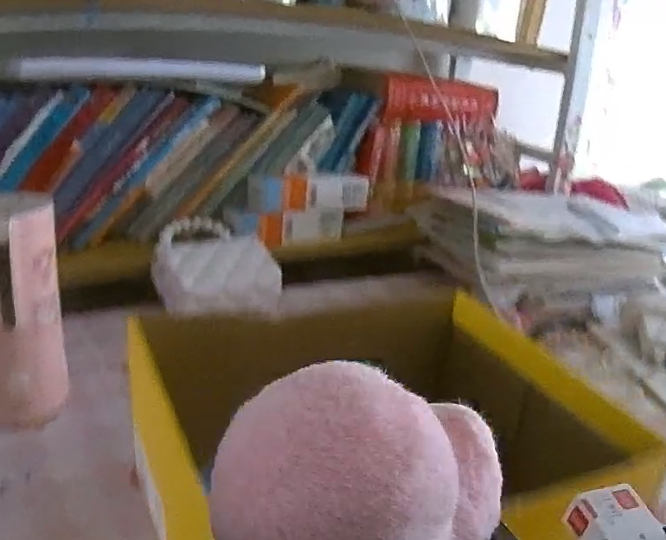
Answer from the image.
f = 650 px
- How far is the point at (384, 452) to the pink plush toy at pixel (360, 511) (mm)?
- 10 mm
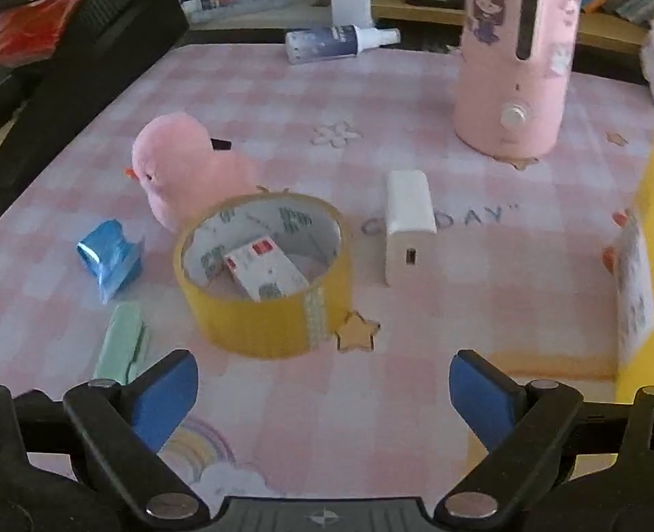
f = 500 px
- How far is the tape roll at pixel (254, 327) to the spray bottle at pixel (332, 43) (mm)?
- 347 mm
